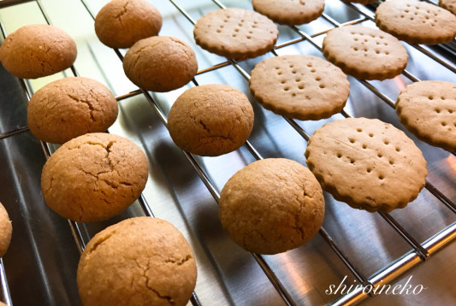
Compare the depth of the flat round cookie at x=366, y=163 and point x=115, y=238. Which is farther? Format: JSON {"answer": "flat round cookie at x=366, y=163"}
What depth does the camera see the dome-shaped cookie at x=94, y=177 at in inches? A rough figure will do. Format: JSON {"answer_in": 8}
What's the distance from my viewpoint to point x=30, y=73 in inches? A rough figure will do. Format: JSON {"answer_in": 10}
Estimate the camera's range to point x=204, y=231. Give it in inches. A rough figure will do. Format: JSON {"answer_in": 9}
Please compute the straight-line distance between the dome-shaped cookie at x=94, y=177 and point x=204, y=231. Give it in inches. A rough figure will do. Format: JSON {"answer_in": 2}
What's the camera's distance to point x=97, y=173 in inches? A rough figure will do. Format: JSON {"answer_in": 8}
